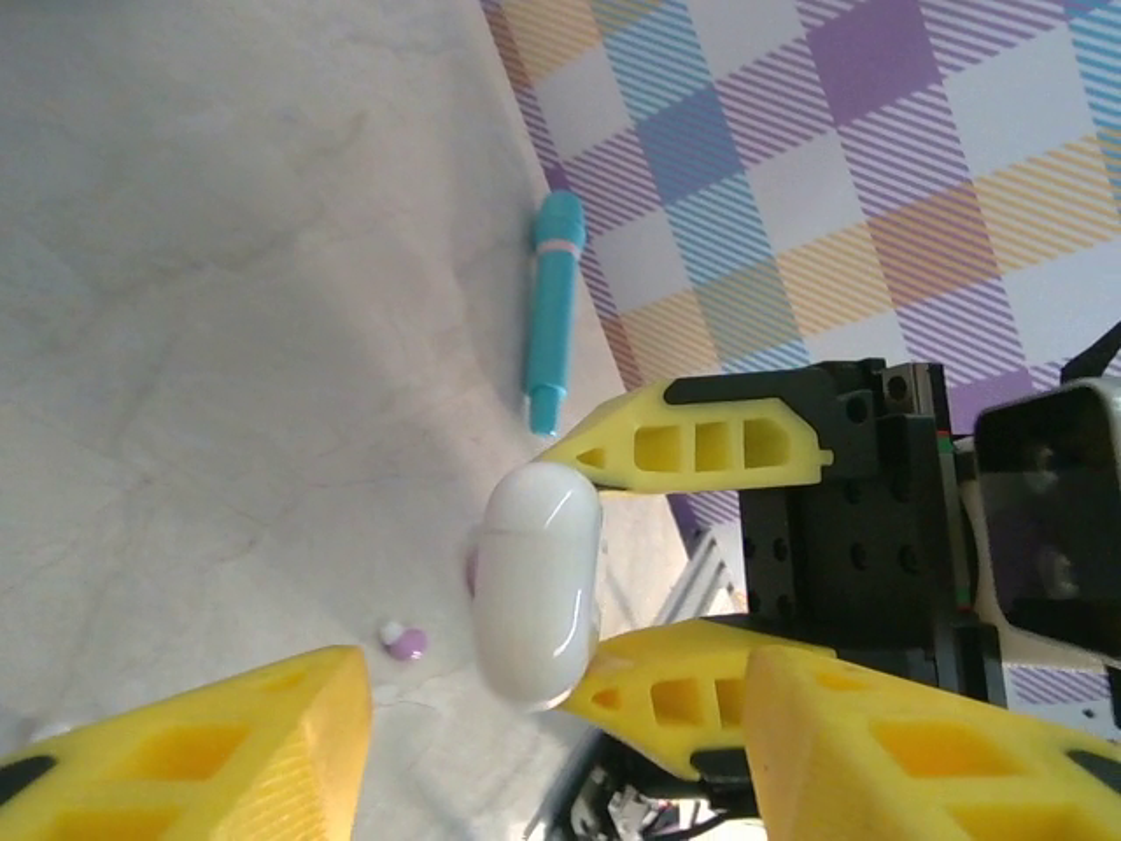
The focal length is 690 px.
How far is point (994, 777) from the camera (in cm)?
6.5
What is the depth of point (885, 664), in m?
0.146
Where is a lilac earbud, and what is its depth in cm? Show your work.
Location: (408, 643)
Edge pixels: (379, 636), (425, 649)
Size in pixels = √((425 - 379)² + (649 - 636)²) = 48 px
Physical size ≈ 2.6 cm
Depth = focal length × physical size / size in pixels = 690 × 2.6 / 48 = 37.4 cm
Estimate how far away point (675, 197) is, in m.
0.707
